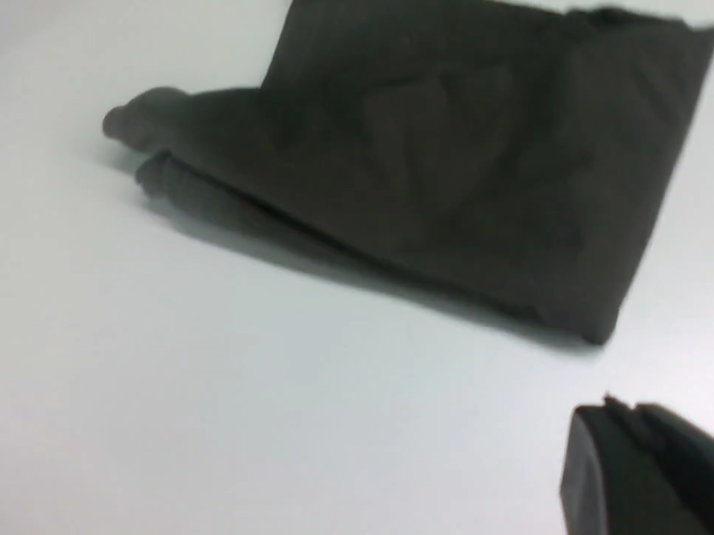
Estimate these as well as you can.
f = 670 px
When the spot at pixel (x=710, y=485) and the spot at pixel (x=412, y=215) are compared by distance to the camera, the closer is the spot at pixel (x=710, y=485).
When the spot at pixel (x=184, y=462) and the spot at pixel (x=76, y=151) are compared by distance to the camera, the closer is the spot at pixel (x=184, y=462).
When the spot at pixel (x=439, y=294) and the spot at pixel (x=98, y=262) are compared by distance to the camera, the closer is the spot at pixel (x=439, y=294).
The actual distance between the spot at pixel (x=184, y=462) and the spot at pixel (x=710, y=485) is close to 0.389 m.
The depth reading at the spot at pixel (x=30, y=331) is 0.489 m.
